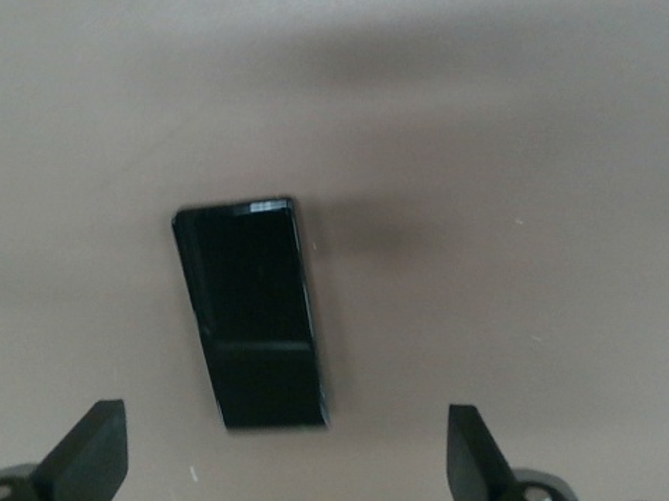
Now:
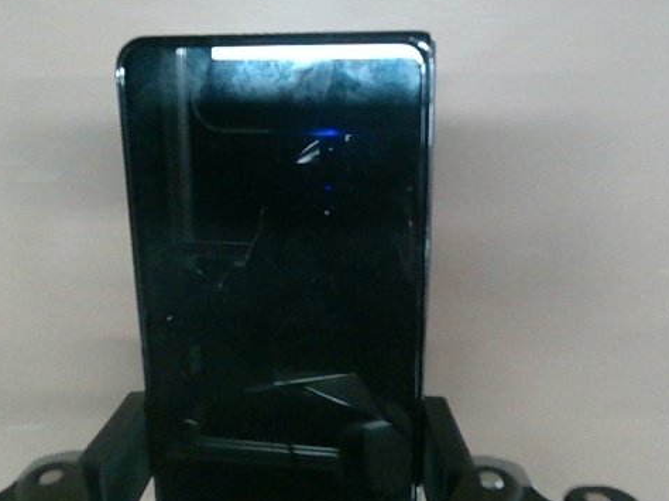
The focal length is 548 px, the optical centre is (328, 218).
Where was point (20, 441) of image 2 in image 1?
out of view
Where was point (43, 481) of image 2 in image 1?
on the gripper
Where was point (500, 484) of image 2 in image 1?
on the gripper
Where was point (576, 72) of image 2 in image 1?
[218, 142]
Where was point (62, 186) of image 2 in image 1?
out of view
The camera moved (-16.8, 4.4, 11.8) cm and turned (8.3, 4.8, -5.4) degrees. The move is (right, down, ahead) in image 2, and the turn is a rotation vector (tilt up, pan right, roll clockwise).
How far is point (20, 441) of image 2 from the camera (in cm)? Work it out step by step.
Match in image 1: out of view, so can't triangulate
Depth by eye ≈ 21.4 cm
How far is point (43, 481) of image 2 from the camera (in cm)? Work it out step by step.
Match in image 1: it moves with the camera, so can't triangulate
Depth by eye ≈ 10.8 cm
